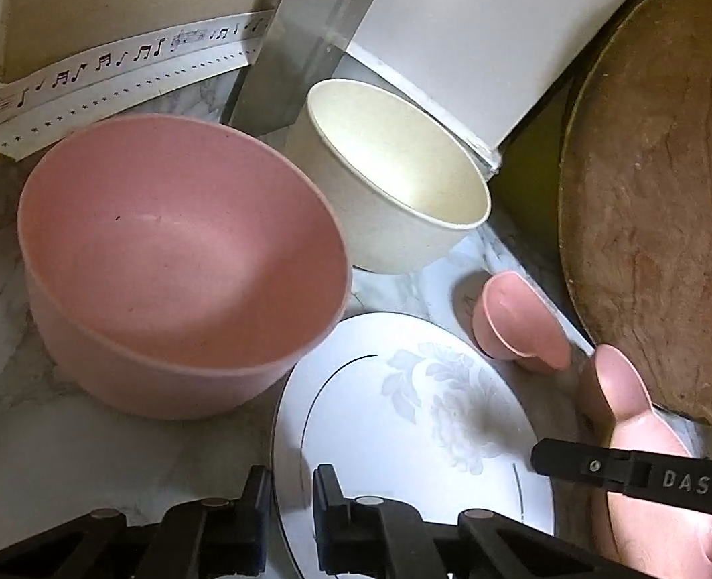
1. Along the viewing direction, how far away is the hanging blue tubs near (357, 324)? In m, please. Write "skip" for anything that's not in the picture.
skip
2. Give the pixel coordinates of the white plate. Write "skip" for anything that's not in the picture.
(432, 394)
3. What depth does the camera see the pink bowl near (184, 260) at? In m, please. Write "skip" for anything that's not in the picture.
0.206
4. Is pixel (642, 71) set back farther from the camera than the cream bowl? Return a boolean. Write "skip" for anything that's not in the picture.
False
